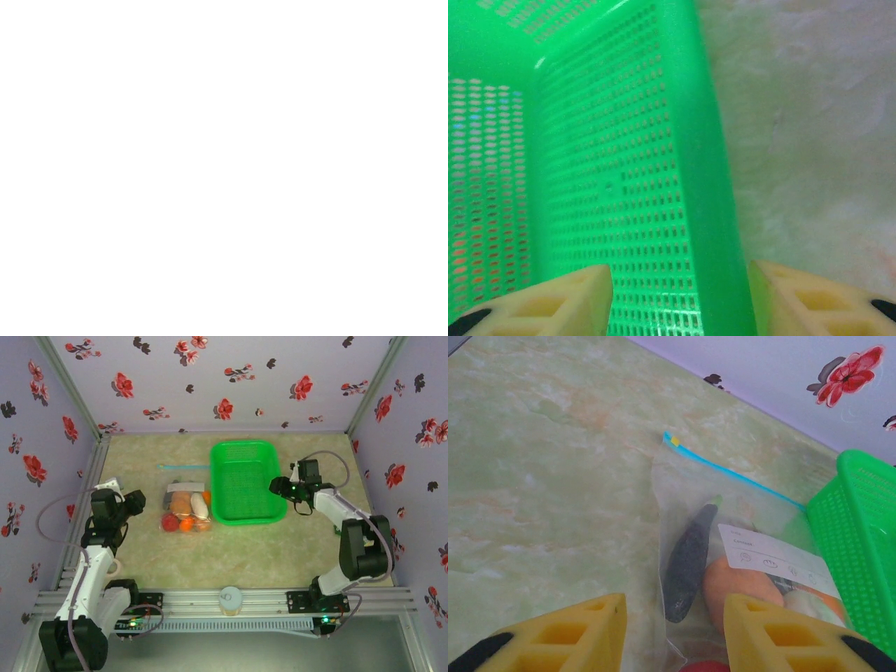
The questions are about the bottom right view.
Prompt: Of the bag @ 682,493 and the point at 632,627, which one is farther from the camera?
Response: the bag @ 682,493

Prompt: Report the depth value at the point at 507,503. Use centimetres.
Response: about 25.1 centimetres

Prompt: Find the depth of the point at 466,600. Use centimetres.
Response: about 20.6 centimetres

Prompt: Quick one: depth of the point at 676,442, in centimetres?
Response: about 38.5 centimetres

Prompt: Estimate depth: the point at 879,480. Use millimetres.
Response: about 426 millimetres

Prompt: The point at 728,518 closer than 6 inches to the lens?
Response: no

